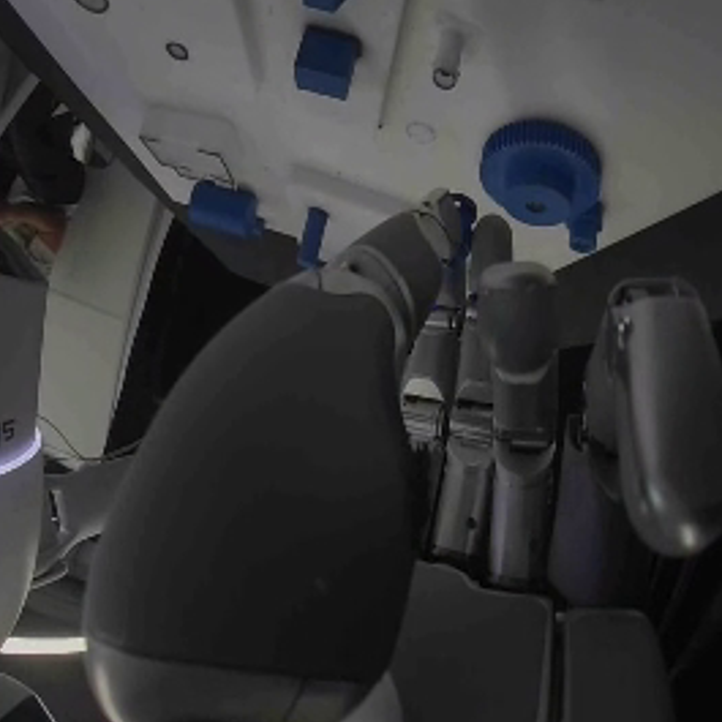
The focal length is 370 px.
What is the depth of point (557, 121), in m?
0.141
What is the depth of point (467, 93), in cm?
14.8
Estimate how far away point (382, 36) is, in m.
0.125
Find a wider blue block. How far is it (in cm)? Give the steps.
Position in the image: (325, 58)
Endpoints: (318, 91), (334, 31)
Apparent size = √((334 − 318)² + (91 − 31)²) = 62 px
Actual size ≈ 2.2 cm
Distance from the camera = focal length × actual size / apparent size = 370 × 2.2 / 62 = 13.1 cm
